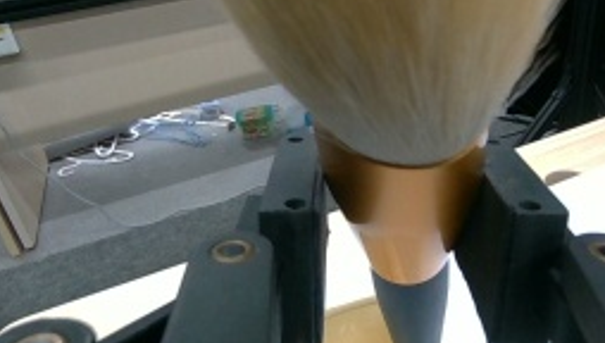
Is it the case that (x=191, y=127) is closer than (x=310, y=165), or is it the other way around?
(x=310, y=165)

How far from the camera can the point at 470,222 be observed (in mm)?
89

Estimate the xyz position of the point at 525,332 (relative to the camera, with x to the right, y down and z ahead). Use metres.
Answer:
(0.035, 0.025, 0.079)

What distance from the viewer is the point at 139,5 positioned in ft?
4.472

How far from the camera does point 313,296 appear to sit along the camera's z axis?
8.2 centimetres

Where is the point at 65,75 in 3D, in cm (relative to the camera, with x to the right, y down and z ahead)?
(-61.2, -25.3, 137.4)

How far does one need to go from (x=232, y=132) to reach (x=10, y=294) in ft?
3.021

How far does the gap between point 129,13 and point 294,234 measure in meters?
1.426

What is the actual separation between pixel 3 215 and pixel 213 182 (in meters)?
0.593

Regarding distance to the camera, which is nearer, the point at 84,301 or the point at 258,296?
the point at 258,296

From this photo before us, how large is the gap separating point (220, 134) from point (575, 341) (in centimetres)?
201.5

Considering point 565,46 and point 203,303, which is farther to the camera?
point 565,46

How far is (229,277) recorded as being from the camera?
0.220ft

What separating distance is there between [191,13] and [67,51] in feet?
1.084

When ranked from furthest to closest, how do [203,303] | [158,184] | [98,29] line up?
[158,184], [98,29], [203,303]

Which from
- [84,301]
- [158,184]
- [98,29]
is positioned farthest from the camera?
[158,184]

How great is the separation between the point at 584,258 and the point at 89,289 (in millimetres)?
1476

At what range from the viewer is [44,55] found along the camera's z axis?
132.8 cm

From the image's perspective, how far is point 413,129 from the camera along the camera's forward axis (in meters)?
0.070

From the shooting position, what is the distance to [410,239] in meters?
0.087

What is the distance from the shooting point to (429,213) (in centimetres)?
8.3

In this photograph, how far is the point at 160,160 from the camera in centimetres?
192.0

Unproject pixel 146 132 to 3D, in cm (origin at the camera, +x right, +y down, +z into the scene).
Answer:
(-62.0, -16.2, 212.0)
